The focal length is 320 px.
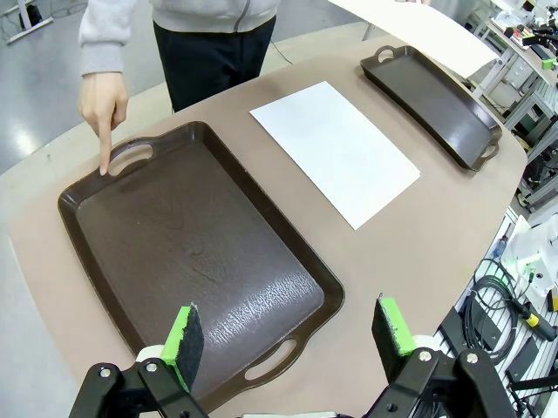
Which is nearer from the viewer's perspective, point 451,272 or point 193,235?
point 193,235

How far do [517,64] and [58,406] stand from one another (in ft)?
16.849

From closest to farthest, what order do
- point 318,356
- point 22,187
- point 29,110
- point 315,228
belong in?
point 318,356 → point 315,228 → point 22,187 → point 29,110

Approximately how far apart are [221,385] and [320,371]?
137 mm

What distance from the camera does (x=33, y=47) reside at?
6.009 ft

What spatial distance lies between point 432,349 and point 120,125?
1.846m

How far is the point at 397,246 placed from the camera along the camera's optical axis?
0.512 meters

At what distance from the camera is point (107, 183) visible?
45.9 cm

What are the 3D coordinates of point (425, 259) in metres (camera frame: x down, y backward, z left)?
(0.091, -0.511, -0.264)

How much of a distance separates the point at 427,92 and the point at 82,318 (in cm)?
90.6

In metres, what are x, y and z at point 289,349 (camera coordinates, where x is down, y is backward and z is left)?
(0.191, -0.398, -0.018)

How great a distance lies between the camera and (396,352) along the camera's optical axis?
9.6 cm

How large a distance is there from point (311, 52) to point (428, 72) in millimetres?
1656

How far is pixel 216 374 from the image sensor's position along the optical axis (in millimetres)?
368

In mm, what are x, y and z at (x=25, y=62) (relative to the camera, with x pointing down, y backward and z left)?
(-1183, -1737, 2023)

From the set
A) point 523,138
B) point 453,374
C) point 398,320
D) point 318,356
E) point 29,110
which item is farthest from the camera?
point 523,138

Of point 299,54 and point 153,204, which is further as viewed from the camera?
point 299,54

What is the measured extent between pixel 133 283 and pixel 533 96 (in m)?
2.287

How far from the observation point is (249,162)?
533 millimetres

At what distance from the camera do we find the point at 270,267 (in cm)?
45.1

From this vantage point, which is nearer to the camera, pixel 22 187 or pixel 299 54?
pixel 22 187

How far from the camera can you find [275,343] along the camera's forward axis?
0.402 m

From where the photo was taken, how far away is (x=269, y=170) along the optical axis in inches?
21.00
